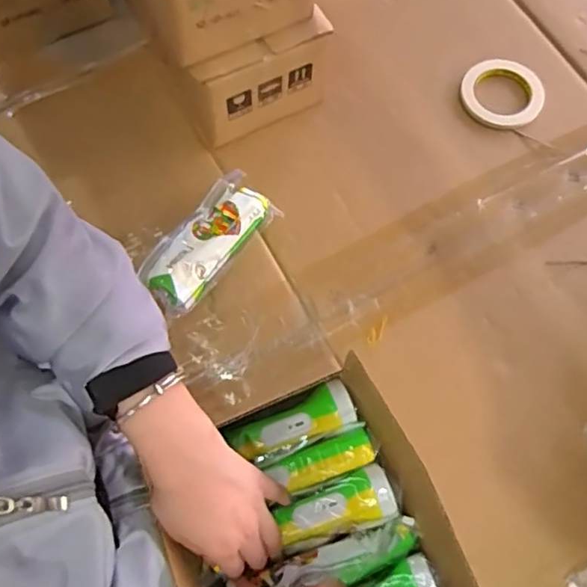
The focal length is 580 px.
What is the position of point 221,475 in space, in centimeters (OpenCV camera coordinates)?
(-5.0, 12.8, 40.0)

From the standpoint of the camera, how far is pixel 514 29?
0.865 metres

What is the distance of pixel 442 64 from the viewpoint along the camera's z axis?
82.2cm

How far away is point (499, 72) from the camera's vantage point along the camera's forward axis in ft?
2.706

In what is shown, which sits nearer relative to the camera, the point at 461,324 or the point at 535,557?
the point at 535,557

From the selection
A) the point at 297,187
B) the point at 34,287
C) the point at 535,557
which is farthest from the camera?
the point at 297,187

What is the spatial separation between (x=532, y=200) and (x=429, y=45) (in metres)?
0.271

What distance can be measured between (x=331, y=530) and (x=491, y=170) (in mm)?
509

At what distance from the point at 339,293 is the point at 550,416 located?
0.274 m

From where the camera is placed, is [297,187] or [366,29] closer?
[297,187]

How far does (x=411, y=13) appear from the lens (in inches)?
34.39

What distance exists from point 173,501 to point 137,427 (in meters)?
0.063

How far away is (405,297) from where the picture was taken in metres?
0.684

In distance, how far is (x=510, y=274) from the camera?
70.0 centimetres

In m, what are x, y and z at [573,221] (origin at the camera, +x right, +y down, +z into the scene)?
(0.354, -0.090, 0.733)

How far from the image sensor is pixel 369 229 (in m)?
0.735

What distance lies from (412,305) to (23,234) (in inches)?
17.61

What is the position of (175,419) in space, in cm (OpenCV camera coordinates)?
(-7.8, 8.3, 38.0)

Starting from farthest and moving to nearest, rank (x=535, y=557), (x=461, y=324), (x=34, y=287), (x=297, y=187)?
1. (x=297, y=187)
2. (x=461, y=324)
3. (x=535, y=557)
4. (x=34, y=287)

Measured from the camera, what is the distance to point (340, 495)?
1.630 feet

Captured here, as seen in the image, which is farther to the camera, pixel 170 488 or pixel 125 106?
pixel 125 106

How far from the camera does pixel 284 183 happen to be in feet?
2.484

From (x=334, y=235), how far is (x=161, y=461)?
1.372ft
